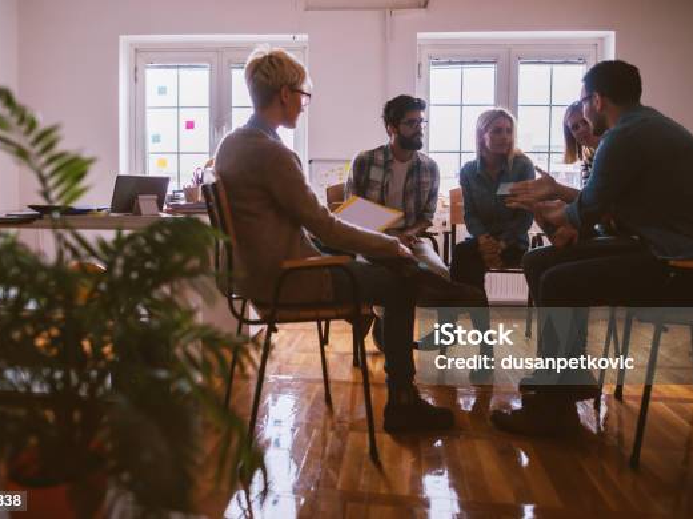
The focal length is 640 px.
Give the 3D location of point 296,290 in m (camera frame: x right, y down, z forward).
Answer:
(-0.15, 0.09, 1.92)

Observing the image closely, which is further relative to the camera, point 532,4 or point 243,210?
point 532,4

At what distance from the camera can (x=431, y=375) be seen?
2936 mm

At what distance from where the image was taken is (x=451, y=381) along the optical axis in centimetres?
284

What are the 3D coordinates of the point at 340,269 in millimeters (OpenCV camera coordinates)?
(-19, 32, 2031)

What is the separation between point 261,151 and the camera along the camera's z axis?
1864 mm

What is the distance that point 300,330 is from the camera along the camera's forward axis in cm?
403

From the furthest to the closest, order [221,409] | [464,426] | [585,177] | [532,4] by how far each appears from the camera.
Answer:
[532,4] > [585,177] > [464,426] > [221,409]

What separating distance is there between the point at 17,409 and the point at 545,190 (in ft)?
6.98

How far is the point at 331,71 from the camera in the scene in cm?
495

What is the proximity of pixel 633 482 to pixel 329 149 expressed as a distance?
11.9ft

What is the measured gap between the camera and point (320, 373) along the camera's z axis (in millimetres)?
2955

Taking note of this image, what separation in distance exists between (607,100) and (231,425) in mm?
1863

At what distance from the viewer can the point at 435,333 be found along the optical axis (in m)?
3.20

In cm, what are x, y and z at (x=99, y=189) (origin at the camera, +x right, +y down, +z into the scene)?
(-200, -56, 517)

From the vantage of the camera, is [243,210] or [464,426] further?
[464,426]

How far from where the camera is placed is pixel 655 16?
484 centimetres

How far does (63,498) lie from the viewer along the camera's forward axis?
1.01 metres

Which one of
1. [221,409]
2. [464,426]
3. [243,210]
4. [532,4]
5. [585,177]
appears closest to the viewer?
[221,409]

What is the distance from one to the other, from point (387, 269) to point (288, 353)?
1.43 m

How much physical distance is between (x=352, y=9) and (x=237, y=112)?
123 centimetres

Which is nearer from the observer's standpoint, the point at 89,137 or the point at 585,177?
the point at 585,177

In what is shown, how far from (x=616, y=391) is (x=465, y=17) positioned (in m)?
3.29
